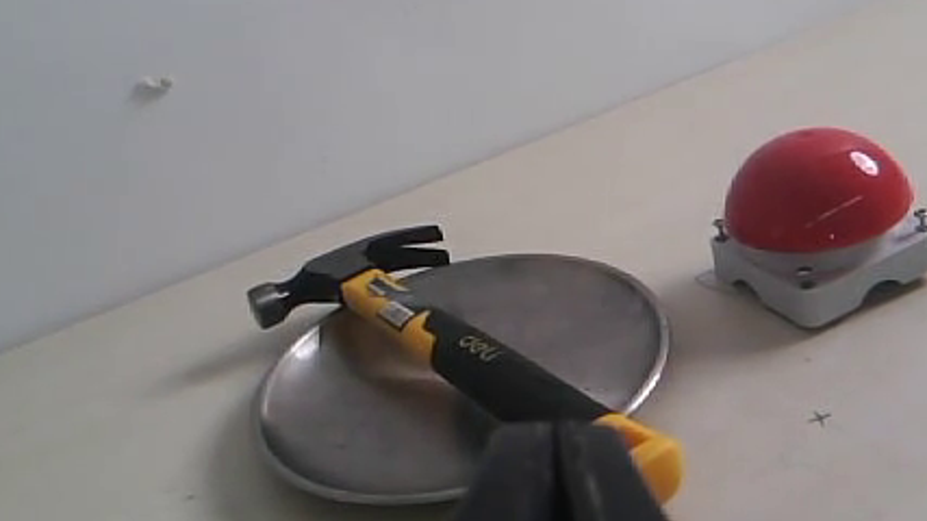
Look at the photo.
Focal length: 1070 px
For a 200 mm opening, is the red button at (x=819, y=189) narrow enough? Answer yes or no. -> Yes
